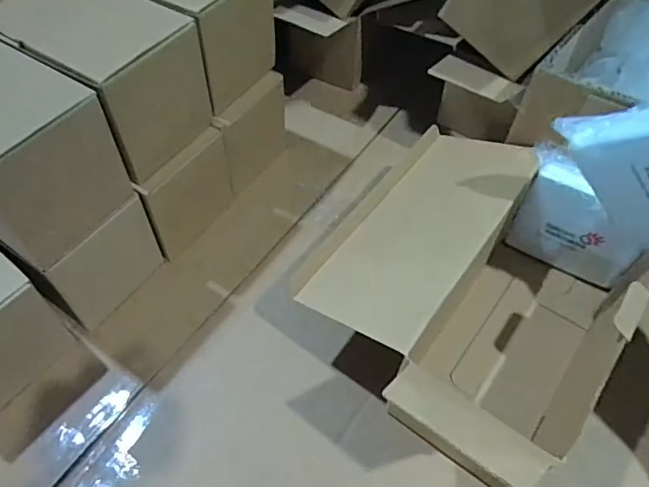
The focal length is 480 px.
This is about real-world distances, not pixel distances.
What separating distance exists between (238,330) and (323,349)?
0.238 feet

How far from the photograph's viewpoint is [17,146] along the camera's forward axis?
259 millimetres

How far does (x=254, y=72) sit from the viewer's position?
437mm

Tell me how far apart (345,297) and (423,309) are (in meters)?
0.05

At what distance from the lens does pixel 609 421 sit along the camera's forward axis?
37.3 centimetres

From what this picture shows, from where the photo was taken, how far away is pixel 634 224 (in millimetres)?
341

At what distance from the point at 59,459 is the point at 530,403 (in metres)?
0.34

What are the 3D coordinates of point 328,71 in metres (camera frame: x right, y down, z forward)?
(0.002, -0.209, 0.590)

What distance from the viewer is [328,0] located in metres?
0.49

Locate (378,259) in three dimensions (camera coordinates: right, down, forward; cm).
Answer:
(3.7, 1.2, 35.8)

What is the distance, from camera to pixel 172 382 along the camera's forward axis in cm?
37.6

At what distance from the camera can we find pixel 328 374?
0.39 meters

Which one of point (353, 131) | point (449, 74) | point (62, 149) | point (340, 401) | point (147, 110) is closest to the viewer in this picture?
point (62, 149)

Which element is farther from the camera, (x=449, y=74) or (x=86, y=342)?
(x=449, y=74)

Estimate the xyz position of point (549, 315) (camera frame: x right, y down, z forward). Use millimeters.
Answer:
(177, 57, 416)

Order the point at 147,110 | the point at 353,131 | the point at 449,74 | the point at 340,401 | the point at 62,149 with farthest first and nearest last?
the point at 353,131, the point at 449,74, the point at 340,401, the point at 147,110, the point at 62,149

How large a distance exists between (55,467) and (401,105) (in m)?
0.49

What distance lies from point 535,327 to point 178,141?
32.2 centimetres

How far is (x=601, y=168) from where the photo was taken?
315 mm

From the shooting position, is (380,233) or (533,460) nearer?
(533,460)

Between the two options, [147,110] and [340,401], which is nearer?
[147,110]

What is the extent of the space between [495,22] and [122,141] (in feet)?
1.03

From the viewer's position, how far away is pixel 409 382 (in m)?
0.26
